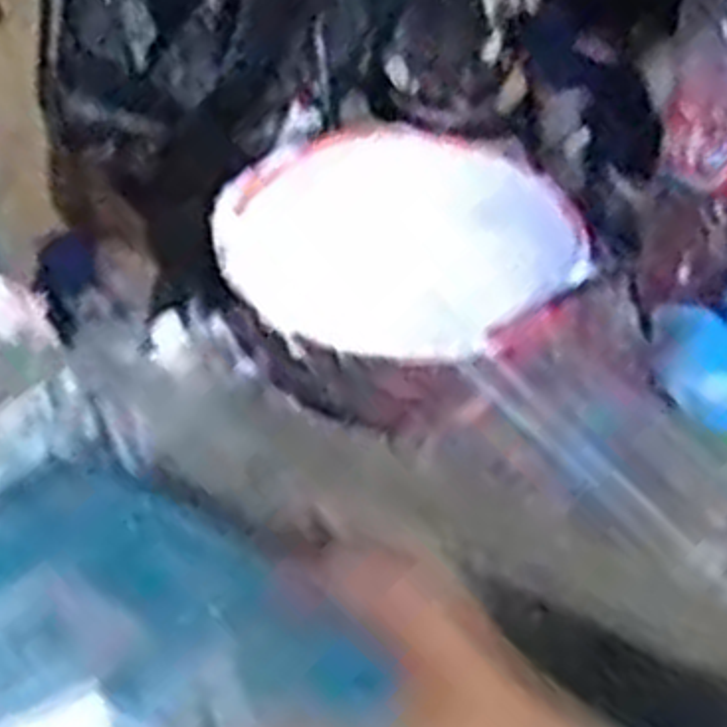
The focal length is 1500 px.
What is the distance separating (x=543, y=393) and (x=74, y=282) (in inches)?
15.99

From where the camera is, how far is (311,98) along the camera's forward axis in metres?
0.816

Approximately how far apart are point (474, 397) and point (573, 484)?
0.194ft

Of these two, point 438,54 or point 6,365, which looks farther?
point 438,54

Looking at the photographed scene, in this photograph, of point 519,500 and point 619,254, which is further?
point 619,254

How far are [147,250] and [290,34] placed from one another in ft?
0.852

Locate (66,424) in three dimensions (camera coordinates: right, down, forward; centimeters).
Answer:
(-13.1, 2.8, 68.4)

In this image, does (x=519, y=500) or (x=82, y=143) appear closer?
(x=519, y=500)

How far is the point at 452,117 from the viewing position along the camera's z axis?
960mm

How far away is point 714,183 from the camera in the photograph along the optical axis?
2.453 feet

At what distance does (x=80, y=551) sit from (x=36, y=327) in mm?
130

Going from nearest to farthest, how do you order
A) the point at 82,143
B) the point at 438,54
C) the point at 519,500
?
the point at 519,500, the point at 82,143, the point at 438,54

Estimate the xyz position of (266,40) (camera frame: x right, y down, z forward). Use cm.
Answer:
(-4.7, -15.9, 76.4)

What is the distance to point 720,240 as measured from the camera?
30.54 inches

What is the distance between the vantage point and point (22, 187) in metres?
0.972

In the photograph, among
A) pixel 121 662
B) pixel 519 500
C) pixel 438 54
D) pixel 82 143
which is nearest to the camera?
pixel 121 662

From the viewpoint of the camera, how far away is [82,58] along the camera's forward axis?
731mm

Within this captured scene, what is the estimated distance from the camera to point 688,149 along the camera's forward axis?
0.744 metres

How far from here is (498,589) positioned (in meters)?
0.479

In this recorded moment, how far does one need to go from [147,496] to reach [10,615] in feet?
0.269

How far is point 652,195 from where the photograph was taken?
2.700 feet

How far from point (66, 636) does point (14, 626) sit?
25 mm

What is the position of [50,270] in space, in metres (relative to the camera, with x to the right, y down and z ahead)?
(-0.196, -0.058, 0.979)
